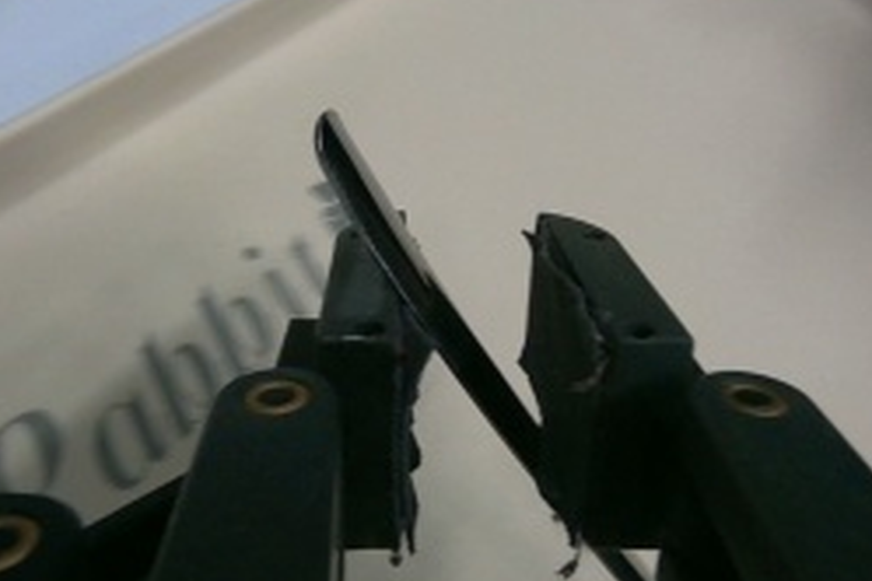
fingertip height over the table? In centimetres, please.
~3.5cm.
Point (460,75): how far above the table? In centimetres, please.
~0.0cm.
